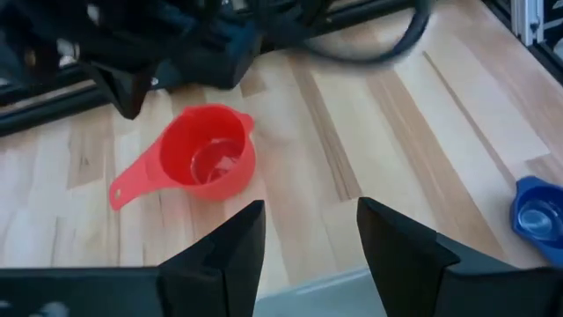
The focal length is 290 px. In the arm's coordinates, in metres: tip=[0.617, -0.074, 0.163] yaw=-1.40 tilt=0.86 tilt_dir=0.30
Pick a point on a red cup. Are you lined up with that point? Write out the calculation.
Red cup: at (198, 158)
Spot straight below the gripper: (324, 270)
Error right in the image ≈ -0.124 m
Error up in the image ≈ 0.114 m
Image right, in the arm's axes = (cos(yaw), sin(yaw)) = (cos(-1.40), sin(-1.40)) = (0.170, -0.985)
Image up, in the arm's axes = (-sin(yaw), cos(yaw)) = (0.985, 0.170)
Move = error right * image right + error up * image up = -0.124 * (0.170, -0.985) + 0.114 * (0.985, 0.170) = (0.091, 0.142) m
Goal = tip + move = (0.617, -0.074) + (0.091, 0.142) = (0.708, 0.068) m
Distance to move = sqrt(0.091^2 + 0.142^2) = 0.169 m
Lined up (within 0.02 m)? 0.169 >= 0.02, so no
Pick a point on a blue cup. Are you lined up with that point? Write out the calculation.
Blue cup: at (537, 210)
Spot straight below the gripper: (324, 270)
Error right in the image ≈ 0.180 m
Error up in the image ≈ 0.043 m
Image right, in the arm's axes = (cos(yaw), sin(yaw)) = (cos(-1.40), sin(-1.40)) = (0.170, -0.985)
Image up, in the arm's axes = (-sin(yaw), cos(yaw)) = (0.985, 0.170)
Move = error right * image right + error up * image up = 0.180 * (0.170, -0.985) + 0.043 * (0.985, 0.170) = (0.073, -0.170) m
Goal = tip + move = (0.617, -0.074) + (0.073, -0.170) = (0.690, -0.244) m
Distance to move = sqrt(0.073^2 + (-0.170)^2) = 0.185 m
Lined up (within 0.02 m)? 0.185 >= 0.02, so no
